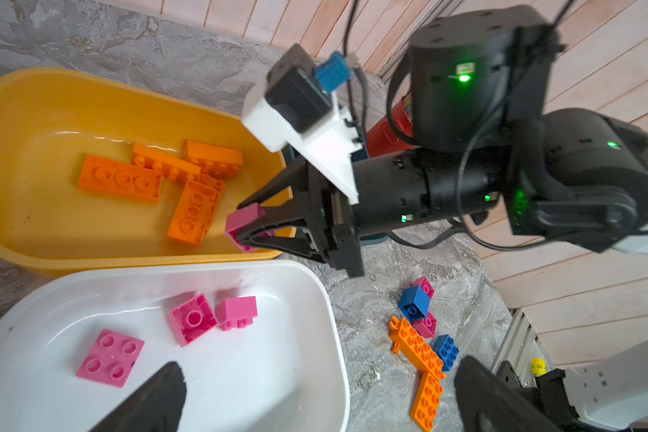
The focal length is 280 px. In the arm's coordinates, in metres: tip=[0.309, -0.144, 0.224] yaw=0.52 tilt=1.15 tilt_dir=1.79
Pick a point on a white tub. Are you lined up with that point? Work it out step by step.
White tub: pixel (274, 388)
Spot straight below the gripper: (182, 401)
Error right in the image ~ 0.086 m
Error up in the image ~ 0.012 m
Image right, in the arm's axes = (cos(yaw), sin(yaw)) = (cos(0.52), sin(0.52)) = (0.868, 0.497)
Image up, in the arm's axes = (-sin(yaw), cos(yaw)) = (-0.497, 0.868)
Move = error right * image right + error up * image up = 0.086 * (0.868, 0.497) + 0.012 * (-0.497, 0.868) = (0.069, 0.053) m
Goal = tip + move = (0.309, -0.144) + (0.069, 0.053) = (0.378, -0.091) m
Length of the move = sqrt(0.069**2 + 0.053**2) = 0.087 m
Lined up (within 0.02 m)? 0.087 >= 0.02, so no
